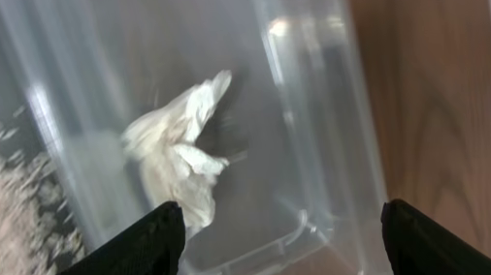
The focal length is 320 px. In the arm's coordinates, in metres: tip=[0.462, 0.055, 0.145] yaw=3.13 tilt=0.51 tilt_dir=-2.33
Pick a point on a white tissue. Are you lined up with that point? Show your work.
White tissue: at (180, 171)
Where the gripper would land: (207, 135)
Error right in the picture ≈ -0.022 m
Error up in the picture ≈ -0.018 m
Picture right, in the arm's axes = (cos(yaw), sin(yaw)) = (cos(3.13), sin(3.13)) = (-1.000, 0.012)
Picture up, in the arm's axes = (-sin(yaw), cos(yaw)) = (-0.012, -1.000)
Move = error right · picture right + error up · picture up = -0.022 · (-1.000, 0.012) + (-0.018) · (-0.012, -1.000) = (0.022, 0.018) m
Target = tip + move = (0.462, 0.055) + (0.022, 0.018) = (0.484, 0.073) m
Length of the move = √(0.022² + 0.018²) = 0.028 m
Lined up (within 0.02 m)? 0.028 ≥ 0.02, so no
